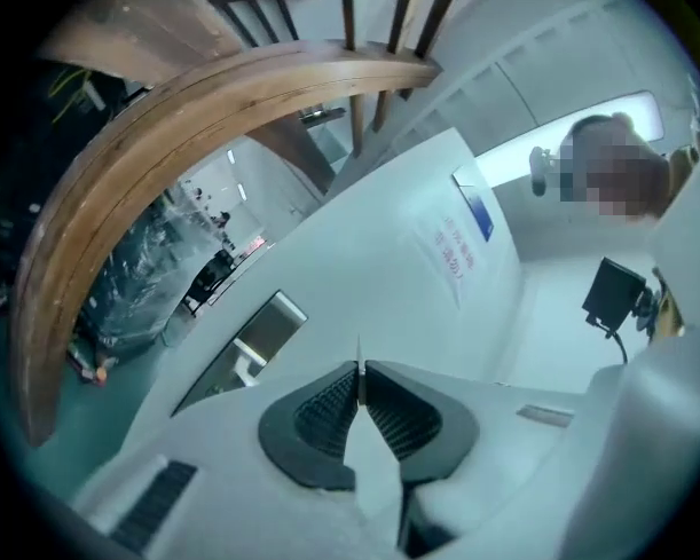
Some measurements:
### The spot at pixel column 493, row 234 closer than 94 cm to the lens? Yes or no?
yes

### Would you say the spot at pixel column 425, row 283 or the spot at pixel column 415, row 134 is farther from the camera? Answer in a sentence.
For the spot at pixel column 425, row 283 versus the spot at pixel column 415, row 134, the deeper object is the spot at pixel column 415, row 134.

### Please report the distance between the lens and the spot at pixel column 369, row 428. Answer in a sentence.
Looking through the camera, the spot at pixel column 369, row 428 is about 32.6 cm away.

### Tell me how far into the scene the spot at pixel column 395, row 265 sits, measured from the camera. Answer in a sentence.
The distance between the lens and the spot at pixel column 395, row 265 is 36.3 cm.

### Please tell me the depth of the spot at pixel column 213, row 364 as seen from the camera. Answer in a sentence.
The camera is separated from the spot at pixel column 213, row 364 by 22.1 cm.

